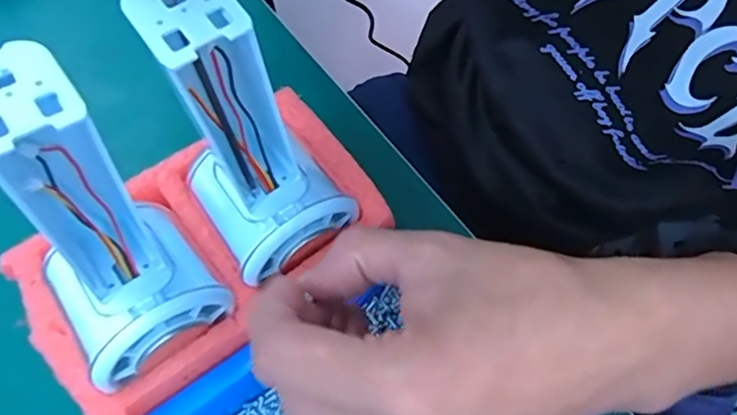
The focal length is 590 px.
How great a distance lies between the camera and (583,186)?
315mm

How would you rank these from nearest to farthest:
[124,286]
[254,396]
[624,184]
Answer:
[124,286]
[254,396]
[624,184]

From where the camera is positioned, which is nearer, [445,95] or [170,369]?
[170,369]

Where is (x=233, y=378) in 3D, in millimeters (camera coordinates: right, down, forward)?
(-54, 70, 256)

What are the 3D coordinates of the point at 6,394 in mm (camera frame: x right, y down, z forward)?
(-205, 106, 367)

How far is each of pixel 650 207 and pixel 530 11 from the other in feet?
0.40

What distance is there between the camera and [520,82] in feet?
1.06

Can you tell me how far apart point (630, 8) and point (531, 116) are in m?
0.09

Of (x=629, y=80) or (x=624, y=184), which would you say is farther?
(x=624, y=184)

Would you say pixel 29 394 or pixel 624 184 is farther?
pixel 29 394

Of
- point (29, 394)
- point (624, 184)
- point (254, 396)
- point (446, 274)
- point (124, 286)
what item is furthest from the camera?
point (29, 394)

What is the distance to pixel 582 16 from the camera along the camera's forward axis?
27.6 cm

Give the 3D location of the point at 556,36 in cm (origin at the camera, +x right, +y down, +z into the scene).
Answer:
(10.1, -9.1, 29.6)

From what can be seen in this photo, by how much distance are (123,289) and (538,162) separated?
0.742 feet

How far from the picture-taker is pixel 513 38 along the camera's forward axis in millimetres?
313

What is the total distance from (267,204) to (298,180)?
0.051ft

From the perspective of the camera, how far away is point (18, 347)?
0.38 metres

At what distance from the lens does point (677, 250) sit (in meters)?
0.23

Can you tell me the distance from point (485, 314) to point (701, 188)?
0.624 feet

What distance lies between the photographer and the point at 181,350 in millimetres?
242

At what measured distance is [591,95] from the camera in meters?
0.30

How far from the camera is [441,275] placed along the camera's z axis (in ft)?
0.59

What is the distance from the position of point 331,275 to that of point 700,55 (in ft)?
0.59
